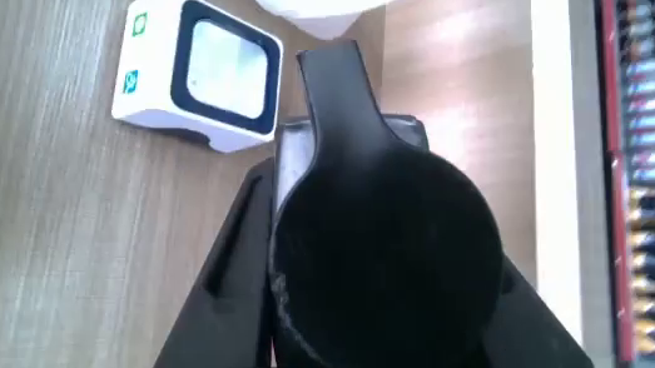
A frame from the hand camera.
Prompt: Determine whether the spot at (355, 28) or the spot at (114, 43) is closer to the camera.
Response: The spot at (114, 43)

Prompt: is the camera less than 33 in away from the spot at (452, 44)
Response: Yes

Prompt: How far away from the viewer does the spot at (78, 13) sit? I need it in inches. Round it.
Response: 11 in

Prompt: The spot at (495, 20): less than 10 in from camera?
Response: No

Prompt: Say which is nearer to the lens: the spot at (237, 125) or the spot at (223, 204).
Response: The spot at (237, 125)

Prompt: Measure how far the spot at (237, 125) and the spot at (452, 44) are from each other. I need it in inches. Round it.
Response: 14 in

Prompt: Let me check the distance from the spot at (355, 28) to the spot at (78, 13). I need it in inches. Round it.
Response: 15 in

